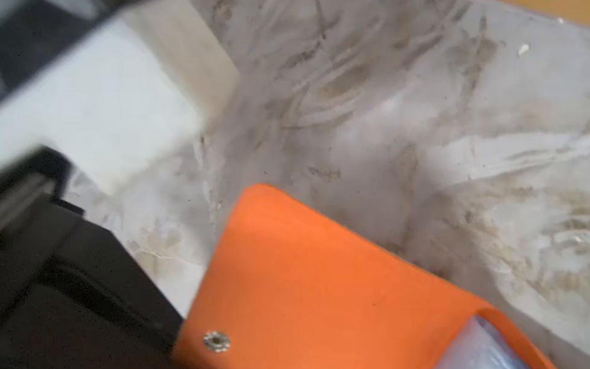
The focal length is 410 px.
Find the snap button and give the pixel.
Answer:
[217,343]

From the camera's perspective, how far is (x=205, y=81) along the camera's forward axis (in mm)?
84

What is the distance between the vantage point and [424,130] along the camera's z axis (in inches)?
5.61

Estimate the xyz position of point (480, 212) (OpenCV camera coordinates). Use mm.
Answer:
(59, 8, 120)

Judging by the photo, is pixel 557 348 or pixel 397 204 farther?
pixel 397 204

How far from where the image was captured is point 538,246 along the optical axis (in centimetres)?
10.5

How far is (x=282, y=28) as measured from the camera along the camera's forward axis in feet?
0.702

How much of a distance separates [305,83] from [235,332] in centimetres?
11.1

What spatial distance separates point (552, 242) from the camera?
0.337 feet

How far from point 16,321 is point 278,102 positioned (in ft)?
0.431

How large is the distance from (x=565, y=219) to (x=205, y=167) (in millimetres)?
182

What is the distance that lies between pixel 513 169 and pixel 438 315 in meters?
0.048

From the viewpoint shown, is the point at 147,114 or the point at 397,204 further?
the point at 397,204

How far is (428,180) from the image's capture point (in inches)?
5.38

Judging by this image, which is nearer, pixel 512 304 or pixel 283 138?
pixel 512 304

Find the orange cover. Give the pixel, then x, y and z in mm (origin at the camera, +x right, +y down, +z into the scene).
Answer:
(326, 309), at (9, 34, 117)

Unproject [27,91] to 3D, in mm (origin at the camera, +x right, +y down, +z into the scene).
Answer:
(-41, -13, 78)

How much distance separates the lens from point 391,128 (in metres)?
0.154

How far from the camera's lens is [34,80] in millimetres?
77
